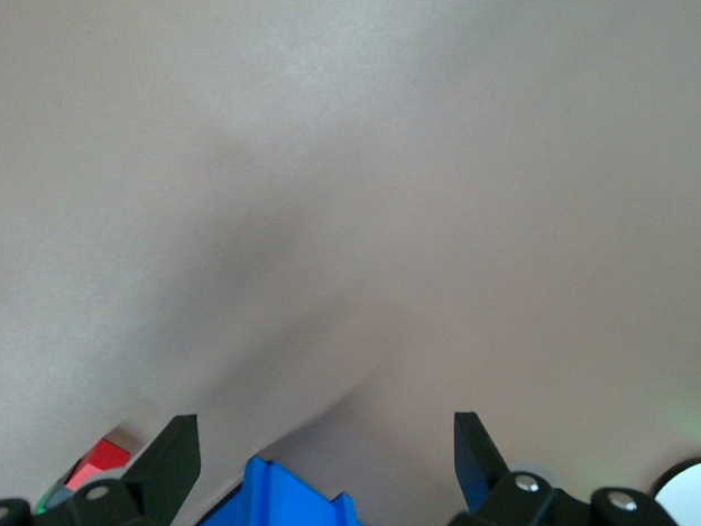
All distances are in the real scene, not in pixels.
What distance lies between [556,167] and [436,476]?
1.248 feet

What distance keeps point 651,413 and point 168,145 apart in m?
0.632

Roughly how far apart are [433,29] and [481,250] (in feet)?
0.692

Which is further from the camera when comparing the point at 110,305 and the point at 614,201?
the point at 614,201

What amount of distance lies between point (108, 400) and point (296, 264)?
239 millimetres

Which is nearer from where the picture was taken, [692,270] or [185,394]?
[185,394]

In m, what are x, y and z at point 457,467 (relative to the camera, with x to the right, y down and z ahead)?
(0.036, 0.070, 0.147)

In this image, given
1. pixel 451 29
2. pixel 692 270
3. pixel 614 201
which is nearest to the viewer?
pixel 451 29

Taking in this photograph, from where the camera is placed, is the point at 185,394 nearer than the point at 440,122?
No

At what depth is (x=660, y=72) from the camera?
0.408 metres

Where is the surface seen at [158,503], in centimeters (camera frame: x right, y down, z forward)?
(-5.3, 6.7, 12.0)

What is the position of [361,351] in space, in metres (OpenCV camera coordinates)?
(0.012, 0.094, 0.459)

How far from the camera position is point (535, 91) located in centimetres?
39.9

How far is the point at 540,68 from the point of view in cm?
39.4

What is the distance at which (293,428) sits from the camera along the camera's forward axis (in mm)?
477

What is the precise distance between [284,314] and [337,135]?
7.12 inches

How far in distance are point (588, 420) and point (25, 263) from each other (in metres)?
0.632

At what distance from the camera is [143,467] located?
116 millimetres

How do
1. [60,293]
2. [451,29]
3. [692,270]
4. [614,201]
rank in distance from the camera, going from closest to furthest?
1. [451,29]
2. [60,293]
3. [614,201]
4. [692,270]

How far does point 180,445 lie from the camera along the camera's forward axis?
0.133m

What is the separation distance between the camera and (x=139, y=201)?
0.386 metres

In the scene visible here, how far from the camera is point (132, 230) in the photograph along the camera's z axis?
39.2 cm

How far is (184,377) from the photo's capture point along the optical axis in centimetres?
44.3
